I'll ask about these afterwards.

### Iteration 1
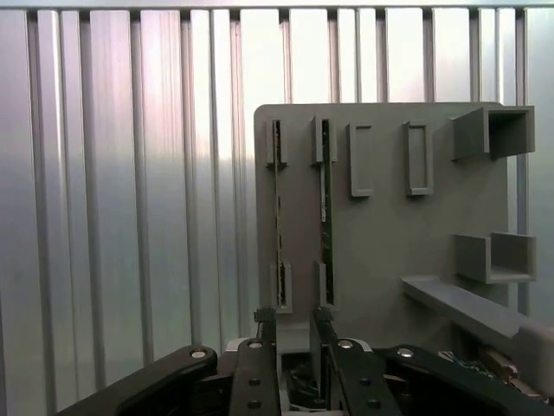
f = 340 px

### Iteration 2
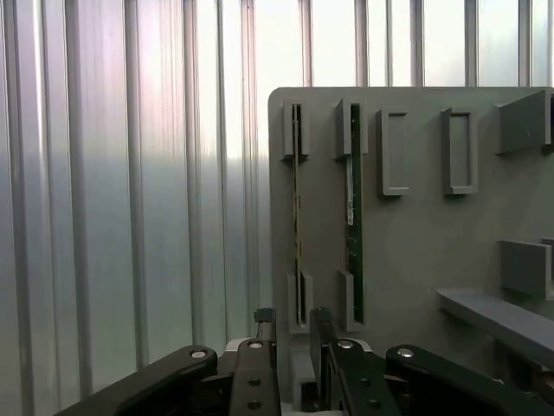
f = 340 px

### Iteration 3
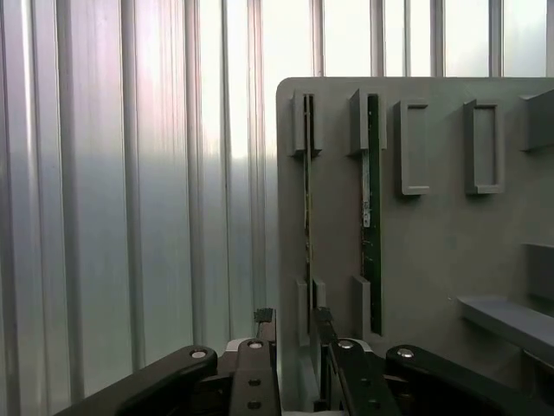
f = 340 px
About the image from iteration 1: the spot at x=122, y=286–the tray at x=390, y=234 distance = 221 mm
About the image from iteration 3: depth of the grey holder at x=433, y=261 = 216 mm
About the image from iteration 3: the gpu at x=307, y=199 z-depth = 195 mm
